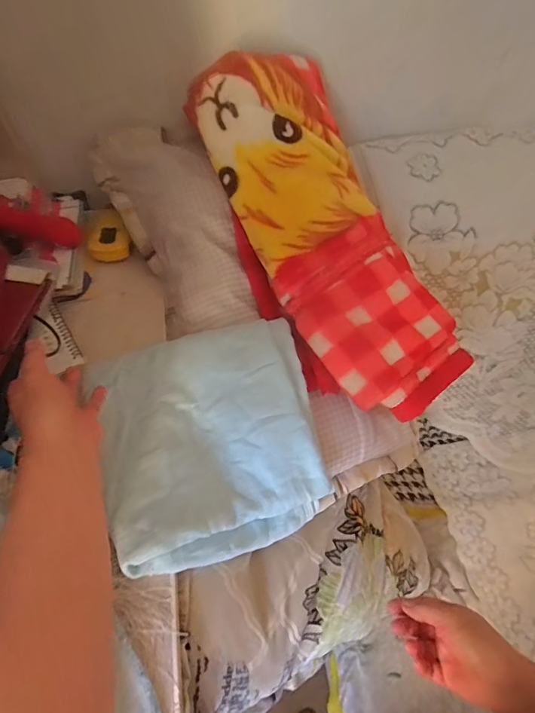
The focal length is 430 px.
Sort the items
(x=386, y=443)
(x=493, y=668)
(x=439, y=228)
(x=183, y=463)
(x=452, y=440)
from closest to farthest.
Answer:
(x=493, y=668) → (x=183, y=463) → (x=386, y=443) → (x=439, y=228) → (x=452, y=440)

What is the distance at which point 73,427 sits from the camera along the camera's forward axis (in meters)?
0.36

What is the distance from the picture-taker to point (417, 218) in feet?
2.52

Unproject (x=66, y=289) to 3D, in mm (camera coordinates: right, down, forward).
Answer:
(-326, -108, 696)

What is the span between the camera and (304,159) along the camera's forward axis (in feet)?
2.02

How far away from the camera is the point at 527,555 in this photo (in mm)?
865

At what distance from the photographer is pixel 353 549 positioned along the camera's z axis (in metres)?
0.64

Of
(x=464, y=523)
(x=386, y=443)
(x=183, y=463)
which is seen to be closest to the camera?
(x=183, y=463)

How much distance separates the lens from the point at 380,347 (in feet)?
1.91

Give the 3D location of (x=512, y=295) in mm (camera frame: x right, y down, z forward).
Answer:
(482, -120, 847)

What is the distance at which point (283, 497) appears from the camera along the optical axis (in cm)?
54.9

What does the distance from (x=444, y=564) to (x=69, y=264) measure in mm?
899

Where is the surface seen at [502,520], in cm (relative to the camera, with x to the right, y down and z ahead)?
(49.1, 34.3, 89.8)

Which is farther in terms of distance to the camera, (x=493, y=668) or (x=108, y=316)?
(x=108, y=316)

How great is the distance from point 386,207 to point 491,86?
42.1cm

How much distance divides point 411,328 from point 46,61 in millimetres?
731

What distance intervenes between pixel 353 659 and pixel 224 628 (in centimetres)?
43.2

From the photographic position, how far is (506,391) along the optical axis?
3.160 ft

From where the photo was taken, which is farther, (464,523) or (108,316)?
(464,523)

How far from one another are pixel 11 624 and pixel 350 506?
1.703 feet

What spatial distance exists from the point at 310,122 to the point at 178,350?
407 mm

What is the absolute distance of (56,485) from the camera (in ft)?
1.02

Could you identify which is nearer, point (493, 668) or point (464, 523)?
point (493, 668)
